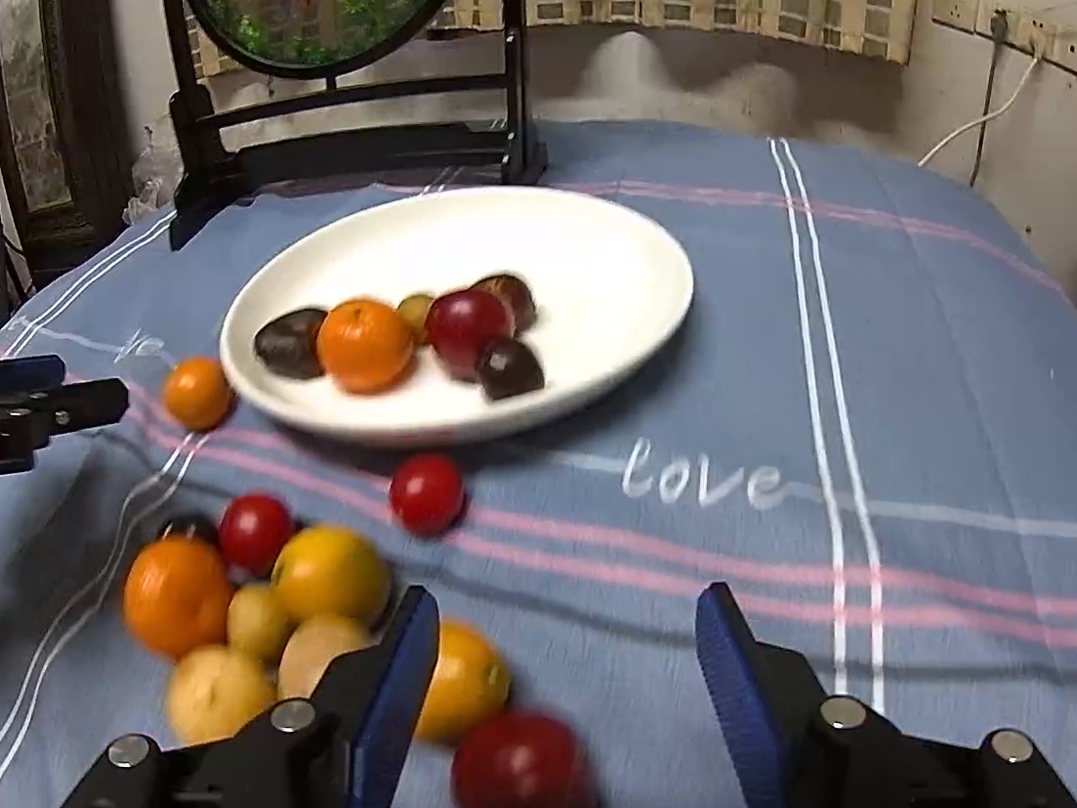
If the picture were rotated 270 degrees clockwise, would the small red fruit seen at column 426, row 493 appear above or below the loose orange seen at column 197, row 391? Answer in JSON.
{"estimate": "above"}
If the robot visits the small red fruit seen at column 426, row 493 first and then the loose orange seen at column 197, row 391, which way does it travel between them, right or left? Answer in JSON.
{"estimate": "left"}
